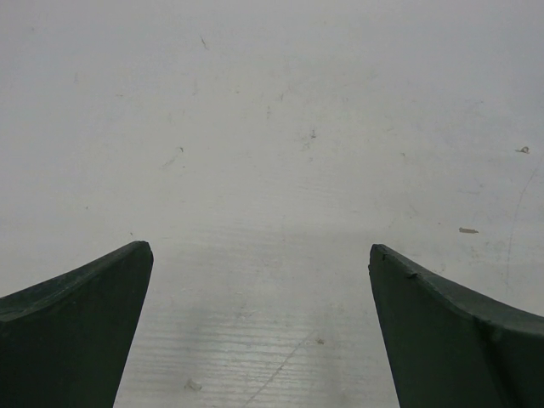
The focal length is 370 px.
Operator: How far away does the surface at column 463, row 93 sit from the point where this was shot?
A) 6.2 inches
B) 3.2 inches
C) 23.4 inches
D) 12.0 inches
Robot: D
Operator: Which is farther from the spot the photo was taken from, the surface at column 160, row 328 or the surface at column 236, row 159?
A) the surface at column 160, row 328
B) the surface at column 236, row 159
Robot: B
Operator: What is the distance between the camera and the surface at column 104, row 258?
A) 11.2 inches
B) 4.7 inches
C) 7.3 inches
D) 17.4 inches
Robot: B
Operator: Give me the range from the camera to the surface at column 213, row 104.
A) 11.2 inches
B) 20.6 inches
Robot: A
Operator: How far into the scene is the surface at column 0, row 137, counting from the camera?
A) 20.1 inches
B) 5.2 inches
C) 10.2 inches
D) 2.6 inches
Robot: C
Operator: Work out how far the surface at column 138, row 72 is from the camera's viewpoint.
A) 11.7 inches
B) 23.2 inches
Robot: A
